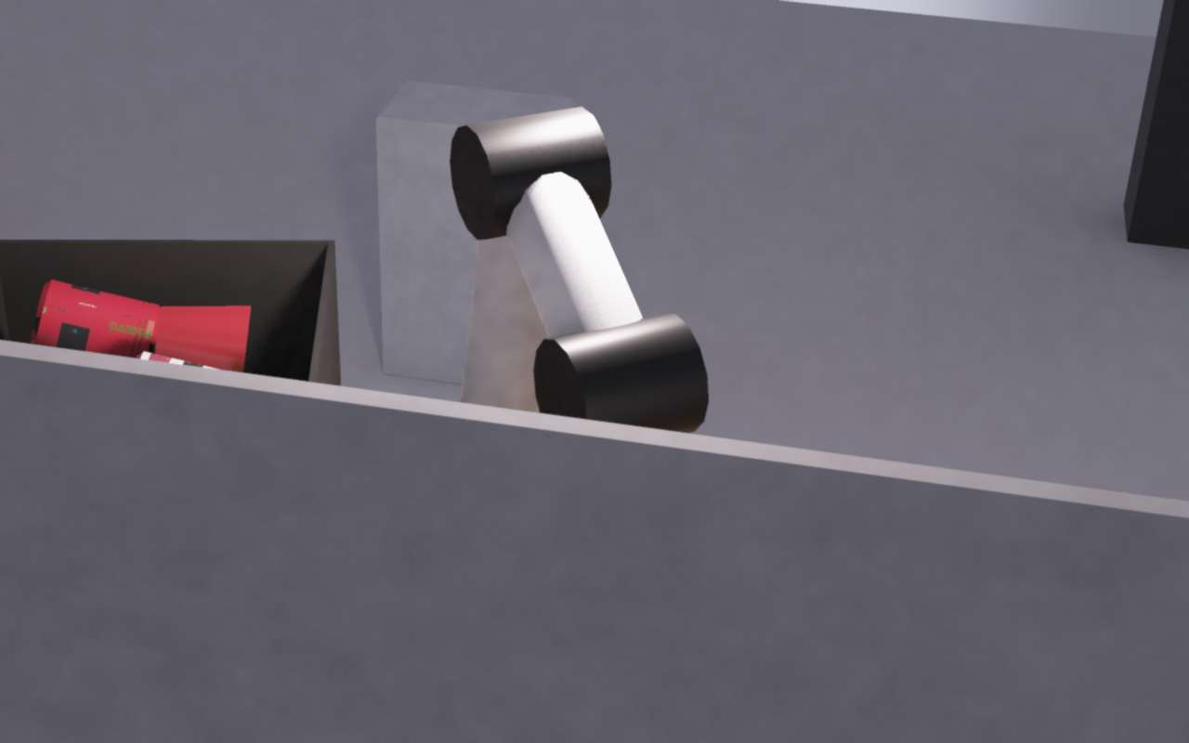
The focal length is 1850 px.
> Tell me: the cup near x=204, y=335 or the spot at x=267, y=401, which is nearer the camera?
The spot at x=267, y=401.
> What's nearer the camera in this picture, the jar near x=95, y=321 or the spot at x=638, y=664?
The spot at x=638, y=664.
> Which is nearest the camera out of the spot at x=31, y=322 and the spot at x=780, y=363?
The spot at x=31, y=322.
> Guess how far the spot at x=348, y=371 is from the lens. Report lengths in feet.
~13.5 ft.
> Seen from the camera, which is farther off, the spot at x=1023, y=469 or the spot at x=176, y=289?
The spot at x=1023, y=469.
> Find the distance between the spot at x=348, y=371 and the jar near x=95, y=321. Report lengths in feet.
~6.7 ft.
